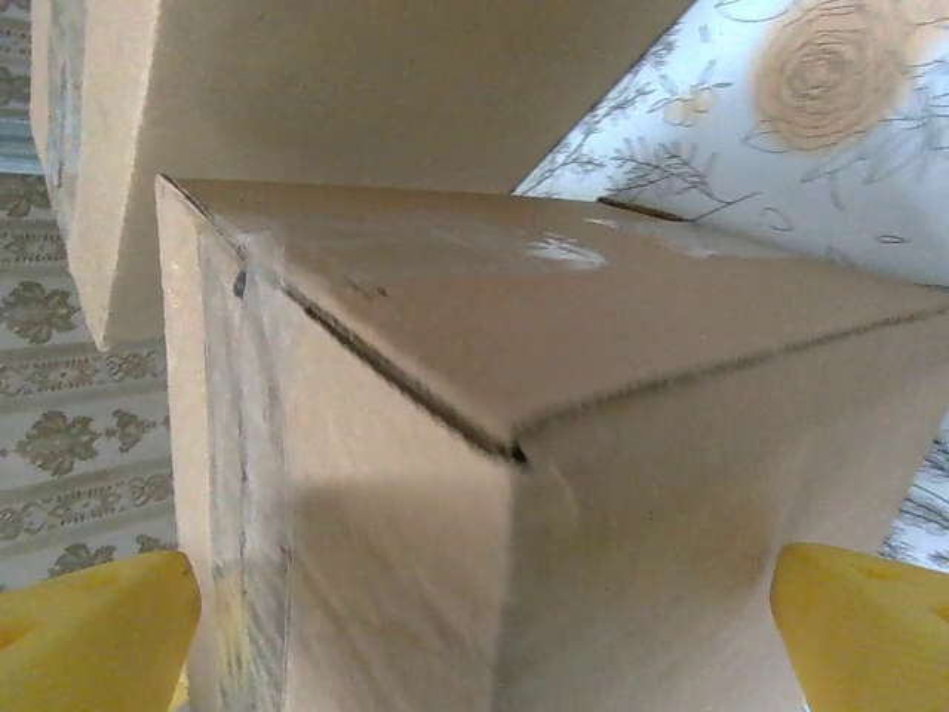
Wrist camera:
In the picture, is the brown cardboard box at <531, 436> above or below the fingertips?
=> In the picture, the brown cardboard box at <531, 436> is above the fingertips.
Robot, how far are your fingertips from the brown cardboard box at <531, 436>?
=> I estimate 5.1 centimeters.
